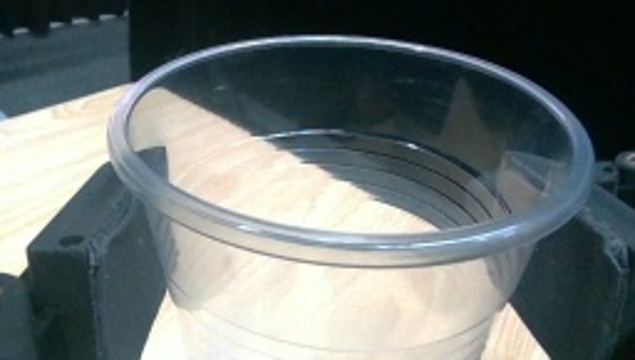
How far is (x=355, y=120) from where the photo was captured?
5.09 inches

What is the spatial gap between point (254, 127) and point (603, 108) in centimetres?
79.6

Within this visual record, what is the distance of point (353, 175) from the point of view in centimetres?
13.7

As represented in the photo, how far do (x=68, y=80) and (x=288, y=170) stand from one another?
6.572 feet

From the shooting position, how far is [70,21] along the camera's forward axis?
2.266m

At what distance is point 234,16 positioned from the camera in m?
1.319

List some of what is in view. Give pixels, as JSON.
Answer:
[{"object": "clear cup", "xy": [338, 281]}]

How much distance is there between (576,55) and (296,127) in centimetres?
78.1

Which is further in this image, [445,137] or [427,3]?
[427,3]

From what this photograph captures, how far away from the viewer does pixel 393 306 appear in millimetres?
66

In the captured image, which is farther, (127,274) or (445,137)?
(445,137)

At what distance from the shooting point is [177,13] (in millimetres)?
1376

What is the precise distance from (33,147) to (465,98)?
0.405 metres

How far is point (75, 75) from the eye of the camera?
1935mm

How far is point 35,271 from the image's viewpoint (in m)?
0.069

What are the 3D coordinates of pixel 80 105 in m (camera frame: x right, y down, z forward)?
(-0.221, -0.069, 0.487)

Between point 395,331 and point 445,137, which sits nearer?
point 395,331

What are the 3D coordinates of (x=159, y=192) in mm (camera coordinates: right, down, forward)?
(-20, 2, 66)
